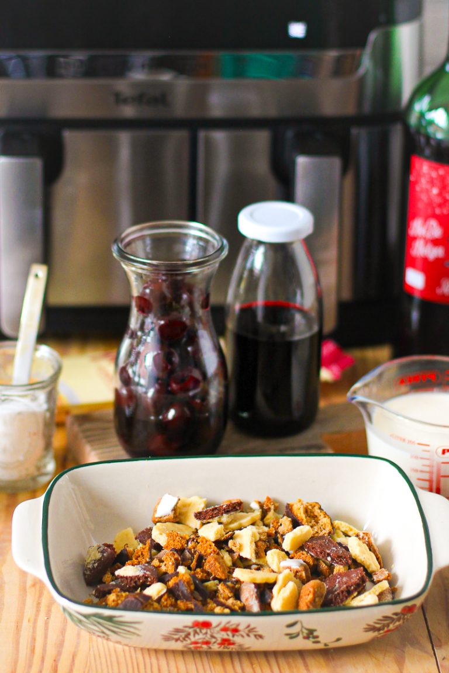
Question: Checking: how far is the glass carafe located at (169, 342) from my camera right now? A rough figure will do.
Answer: Approximately 78 centimeters

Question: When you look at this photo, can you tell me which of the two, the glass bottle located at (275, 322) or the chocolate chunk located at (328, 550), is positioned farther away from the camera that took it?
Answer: The glass bottle

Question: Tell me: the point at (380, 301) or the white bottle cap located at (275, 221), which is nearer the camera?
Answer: The white bottle cap located at (275, 221)

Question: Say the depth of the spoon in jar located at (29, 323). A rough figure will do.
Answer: Approximately 81 centimeters

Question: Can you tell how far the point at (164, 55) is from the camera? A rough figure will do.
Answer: Approximately 89 centimeters

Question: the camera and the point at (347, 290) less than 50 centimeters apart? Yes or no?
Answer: No

